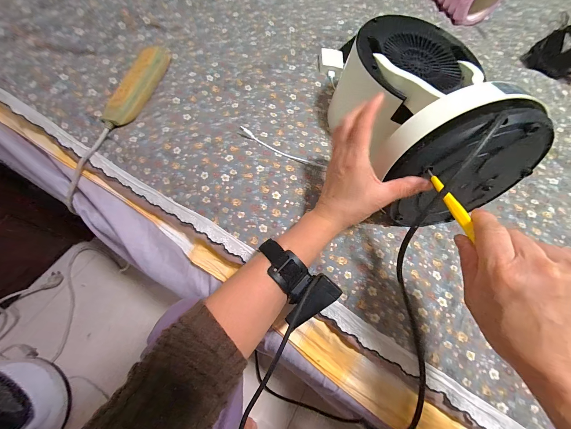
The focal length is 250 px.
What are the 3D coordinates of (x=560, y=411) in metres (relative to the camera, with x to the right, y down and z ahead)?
(0.183, 0.132, 0.166)

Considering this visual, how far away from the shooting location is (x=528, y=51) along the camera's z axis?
0.578m

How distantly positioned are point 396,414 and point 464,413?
0.080m

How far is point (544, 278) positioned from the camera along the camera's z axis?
6.49 inches

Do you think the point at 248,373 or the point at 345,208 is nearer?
the point at 345,208

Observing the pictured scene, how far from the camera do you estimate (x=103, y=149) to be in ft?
1.371

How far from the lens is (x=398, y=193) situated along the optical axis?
0.895ft

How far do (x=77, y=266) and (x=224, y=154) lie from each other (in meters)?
0.830

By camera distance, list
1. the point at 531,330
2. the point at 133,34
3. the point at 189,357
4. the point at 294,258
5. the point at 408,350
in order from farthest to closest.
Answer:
1. the point at 133,34
2. the point at 408,350
3. the point at 294,258
4. the point at 189,357
5. the point at 531,330

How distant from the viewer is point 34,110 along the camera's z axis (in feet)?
1.344

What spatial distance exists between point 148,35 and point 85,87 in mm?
163

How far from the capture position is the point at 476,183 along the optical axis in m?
0.314

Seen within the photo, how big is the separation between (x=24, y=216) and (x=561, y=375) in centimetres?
102.5

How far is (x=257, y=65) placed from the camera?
1.550 ft

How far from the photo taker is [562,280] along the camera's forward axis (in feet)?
0.532

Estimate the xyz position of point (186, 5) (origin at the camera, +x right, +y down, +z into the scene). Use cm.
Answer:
(-21.2, -44.7, 53.1)

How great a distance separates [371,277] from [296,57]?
0.459 meters

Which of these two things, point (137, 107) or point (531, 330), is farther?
point (137, 107)

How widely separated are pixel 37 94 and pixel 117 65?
135mm

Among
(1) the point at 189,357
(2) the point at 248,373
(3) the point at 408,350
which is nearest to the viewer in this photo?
(1) the point at 189,357

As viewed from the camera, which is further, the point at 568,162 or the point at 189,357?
the point at 568,162

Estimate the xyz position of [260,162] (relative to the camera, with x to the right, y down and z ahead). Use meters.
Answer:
(-0.038, -0.080, 0.378)

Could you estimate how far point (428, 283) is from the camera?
0.336 m
